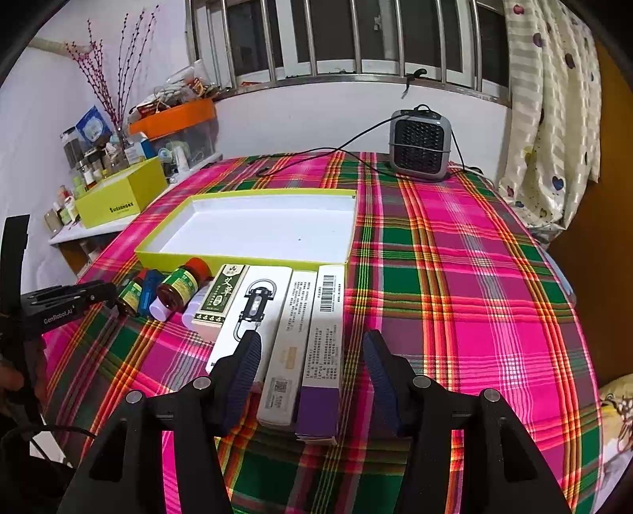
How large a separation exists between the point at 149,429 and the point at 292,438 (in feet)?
0.36

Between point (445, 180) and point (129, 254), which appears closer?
point (129, 254)

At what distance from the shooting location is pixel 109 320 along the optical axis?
22.2cm

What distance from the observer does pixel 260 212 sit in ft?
1.17

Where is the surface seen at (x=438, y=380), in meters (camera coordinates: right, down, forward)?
(0.093, 0.082, 0.154)

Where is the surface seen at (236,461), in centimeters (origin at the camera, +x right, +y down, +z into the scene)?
(-5.2, 12.8, 12.0)

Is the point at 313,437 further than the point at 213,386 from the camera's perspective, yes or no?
Yes

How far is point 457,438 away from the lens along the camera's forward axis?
115 millimetres

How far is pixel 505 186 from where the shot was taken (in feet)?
2.06

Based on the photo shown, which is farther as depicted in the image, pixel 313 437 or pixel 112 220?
pixel 112 220

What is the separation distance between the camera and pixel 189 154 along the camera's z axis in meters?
0.65

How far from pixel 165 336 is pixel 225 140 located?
81.7 centimetres

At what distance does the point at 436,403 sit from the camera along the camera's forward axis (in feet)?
0.20

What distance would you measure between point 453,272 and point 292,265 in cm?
17.1

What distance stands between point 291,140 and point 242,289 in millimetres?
726

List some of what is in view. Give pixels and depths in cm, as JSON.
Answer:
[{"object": "white box", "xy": [293, 348], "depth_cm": 15.7}, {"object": "small grey heater", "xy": [419, 146], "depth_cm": 38.5}, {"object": "purple-ended box", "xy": [323, 356], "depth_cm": 14.6}]

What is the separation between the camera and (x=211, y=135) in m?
0.76

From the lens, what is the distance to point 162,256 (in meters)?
0.26
